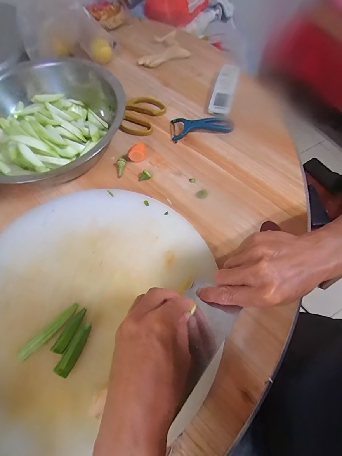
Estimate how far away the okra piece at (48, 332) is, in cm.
33.3
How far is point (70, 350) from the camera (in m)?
0.31
